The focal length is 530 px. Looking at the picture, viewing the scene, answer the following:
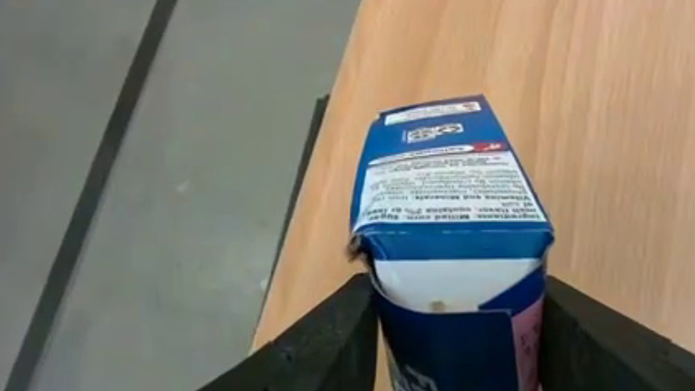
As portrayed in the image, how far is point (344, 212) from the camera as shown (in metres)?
0.249

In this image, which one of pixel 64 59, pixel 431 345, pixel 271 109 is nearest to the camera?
pixel 431 345

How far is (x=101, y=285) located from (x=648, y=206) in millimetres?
1485

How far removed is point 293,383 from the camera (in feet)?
0.204

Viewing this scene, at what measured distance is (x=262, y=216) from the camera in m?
1.360

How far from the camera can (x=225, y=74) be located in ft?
4.961

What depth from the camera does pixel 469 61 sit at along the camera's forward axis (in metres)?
0.252

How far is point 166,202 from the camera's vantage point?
4.800ft

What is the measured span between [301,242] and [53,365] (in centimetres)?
146.0

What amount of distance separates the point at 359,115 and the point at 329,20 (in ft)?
4.157

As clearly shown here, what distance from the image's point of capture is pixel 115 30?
5.521ft

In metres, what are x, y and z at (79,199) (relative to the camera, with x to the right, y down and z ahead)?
(-0.734, 0.012, 1.558)

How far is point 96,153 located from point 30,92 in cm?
34.9

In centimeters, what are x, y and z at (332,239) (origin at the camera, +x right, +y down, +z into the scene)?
(-0.6, 2.0, 24.7)

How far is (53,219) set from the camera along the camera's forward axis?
1.568 metres

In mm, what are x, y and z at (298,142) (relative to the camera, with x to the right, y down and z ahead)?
(-121, -136, 1384)

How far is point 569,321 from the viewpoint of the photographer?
0.264ft

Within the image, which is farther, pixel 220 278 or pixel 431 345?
pixel 220 278

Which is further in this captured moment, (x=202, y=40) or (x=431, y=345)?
(x=202, y=40)

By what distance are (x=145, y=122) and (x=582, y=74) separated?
4.880 feet

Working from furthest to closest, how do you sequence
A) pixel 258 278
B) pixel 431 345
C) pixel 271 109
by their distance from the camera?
1. pixel 271 109
2. pixel 258 278
3. pixel 431 345

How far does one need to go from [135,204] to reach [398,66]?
1.366 metres

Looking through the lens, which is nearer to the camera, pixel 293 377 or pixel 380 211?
pixel 293 377
